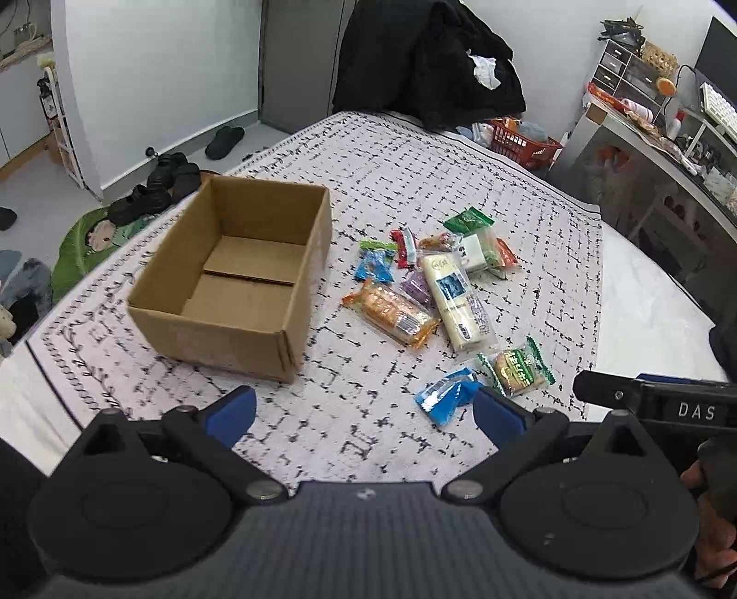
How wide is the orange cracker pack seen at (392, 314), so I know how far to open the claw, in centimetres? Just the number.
4.2
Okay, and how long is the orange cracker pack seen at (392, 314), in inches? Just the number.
3.6
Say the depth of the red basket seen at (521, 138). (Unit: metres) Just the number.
0.635
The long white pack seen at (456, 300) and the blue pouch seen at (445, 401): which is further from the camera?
long white pack
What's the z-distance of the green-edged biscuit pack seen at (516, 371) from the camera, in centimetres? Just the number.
33.5
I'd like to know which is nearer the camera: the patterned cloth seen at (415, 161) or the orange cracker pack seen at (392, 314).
orange cracker pack
